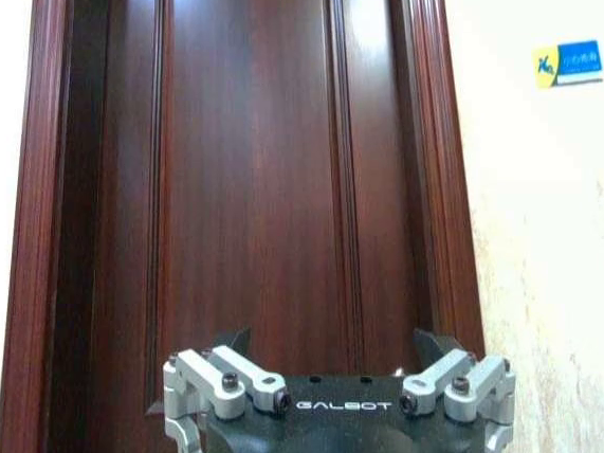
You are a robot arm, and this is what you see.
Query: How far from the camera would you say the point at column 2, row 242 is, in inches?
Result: 27.8 in
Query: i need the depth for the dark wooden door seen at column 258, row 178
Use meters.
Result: 0.746 m
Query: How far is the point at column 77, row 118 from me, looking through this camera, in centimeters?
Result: 72.7 cm
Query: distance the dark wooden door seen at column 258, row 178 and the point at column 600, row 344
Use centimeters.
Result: 65.2 cm
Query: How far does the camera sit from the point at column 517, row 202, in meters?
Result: 0.585 m
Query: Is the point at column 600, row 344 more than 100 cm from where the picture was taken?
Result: no
